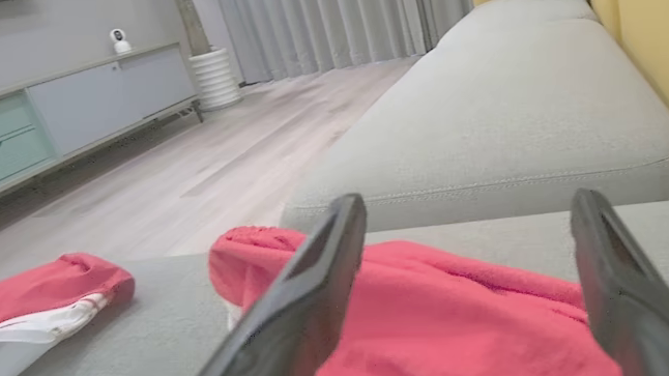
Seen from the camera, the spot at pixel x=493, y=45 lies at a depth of 1228 millimeters.
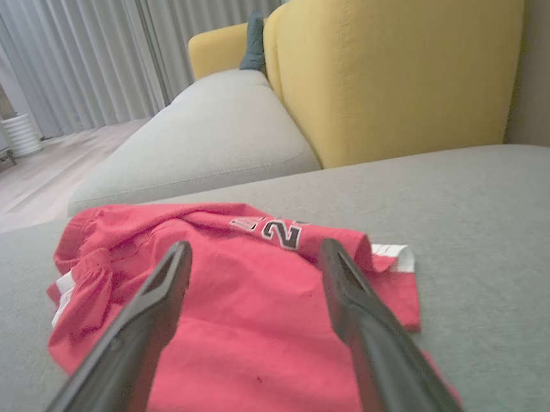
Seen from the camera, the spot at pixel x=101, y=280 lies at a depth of 231 millimeters.
